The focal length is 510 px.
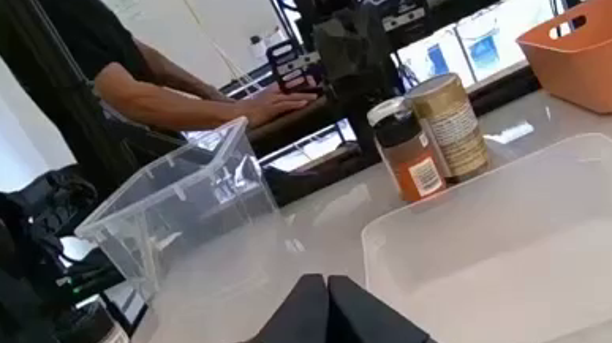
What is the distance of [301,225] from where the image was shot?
682 mm

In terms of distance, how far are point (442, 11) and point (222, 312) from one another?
0.740 metres

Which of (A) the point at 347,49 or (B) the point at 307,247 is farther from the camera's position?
(B) the point at 307,247

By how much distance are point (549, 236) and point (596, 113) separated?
0.228 meters

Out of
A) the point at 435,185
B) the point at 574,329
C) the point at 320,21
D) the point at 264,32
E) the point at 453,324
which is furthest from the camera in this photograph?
the point at 264,32

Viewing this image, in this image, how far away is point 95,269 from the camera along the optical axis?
0.852 metres

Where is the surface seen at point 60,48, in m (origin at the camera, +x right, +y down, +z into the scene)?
(-0.345, -0.173, 0.715)

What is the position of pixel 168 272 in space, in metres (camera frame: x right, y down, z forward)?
(-0.160, 0.118, 0.582)

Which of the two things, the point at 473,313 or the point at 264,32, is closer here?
the point at 473,313

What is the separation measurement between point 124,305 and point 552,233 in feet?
1.834

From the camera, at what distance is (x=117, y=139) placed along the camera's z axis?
753mm

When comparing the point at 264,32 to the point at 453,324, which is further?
the point at 264,32

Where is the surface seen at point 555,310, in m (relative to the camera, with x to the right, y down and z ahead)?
(0.160, 0.090, 0.331)

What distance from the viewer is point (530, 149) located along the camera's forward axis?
566 millimetres

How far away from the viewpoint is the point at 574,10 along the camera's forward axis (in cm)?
69.5

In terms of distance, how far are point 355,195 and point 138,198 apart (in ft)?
1.000

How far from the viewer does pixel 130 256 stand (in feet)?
1.798

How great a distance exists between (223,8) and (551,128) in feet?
9.892

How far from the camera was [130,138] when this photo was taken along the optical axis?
76.2cm

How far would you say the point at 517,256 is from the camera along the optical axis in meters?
0.400

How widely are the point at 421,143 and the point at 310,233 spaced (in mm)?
192

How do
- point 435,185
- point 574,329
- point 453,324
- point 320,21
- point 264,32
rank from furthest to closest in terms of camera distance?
point 264,32 → point 320,21 → point 435,185 → point 453,324 → point 574,329

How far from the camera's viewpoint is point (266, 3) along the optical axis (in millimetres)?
3327
